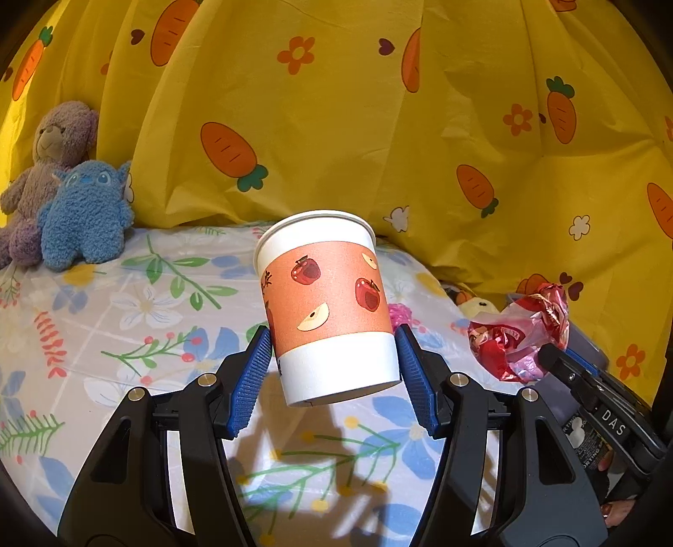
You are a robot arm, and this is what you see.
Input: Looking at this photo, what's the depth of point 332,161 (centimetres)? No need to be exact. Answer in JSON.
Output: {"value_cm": 41}
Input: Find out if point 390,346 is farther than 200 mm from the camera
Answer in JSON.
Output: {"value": false}
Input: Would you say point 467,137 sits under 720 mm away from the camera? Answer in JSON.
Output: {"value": true}
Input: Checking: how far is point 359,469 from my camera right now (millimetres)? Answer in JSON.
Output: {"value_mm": 159}
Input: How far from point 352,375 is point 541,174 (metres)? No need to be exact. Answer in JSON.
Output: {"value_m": 0.74}
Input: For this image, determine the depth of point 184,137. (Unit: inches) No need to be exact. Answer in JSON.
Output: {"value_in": 13}
